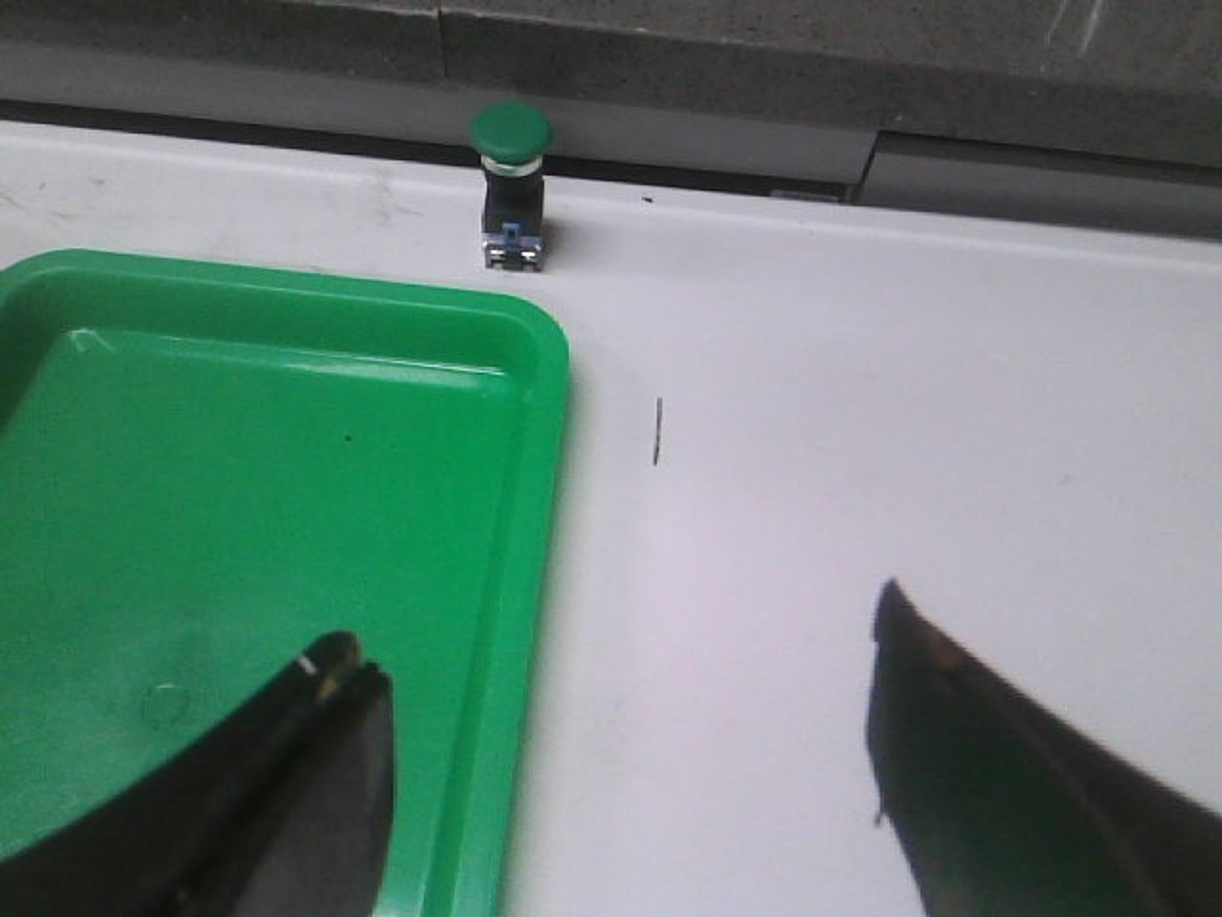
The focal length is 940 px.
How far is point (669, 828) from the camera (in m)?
0.333
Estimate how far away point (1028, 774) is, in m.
0.077
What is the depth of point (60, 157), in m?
0.511
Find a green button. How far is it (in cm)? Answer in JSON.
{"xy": [510, 132], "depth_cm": 43.4}
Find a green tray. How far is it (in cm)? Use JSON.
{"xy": [256, 459], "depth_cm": 40.7}
